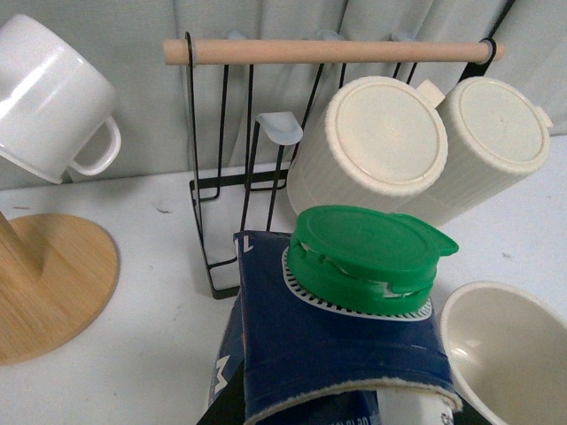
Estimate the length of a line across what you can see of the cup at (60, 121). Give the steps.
Actual span ≈ 8.1 cm
Opposite edges: (60, 38), (60, 181)
Apparent span = 181 - 38 = 143 px
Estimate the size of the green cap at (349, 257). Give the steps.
Actual span ≈ 2.9 cm
Opposite edges: (288, 248), (435, 271)
Apparent span = √((435 - 288)² + (271 - 248)²) = 149 px
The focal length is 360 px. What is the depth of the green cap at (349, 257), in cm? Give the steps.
Distance = focal length × actual span / apparent span = 360 × 2.9 / 149 = 7.0 cm
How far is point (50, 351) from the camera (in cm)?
24.0
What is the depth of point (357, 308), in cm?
6.5
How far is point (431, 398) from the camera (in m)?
0.06
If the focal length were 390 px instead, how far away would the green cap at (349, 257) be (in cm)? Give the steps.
Distance = focal length × actual span / apparent span = 390 × 2.9 / 149 = 7.6 cm
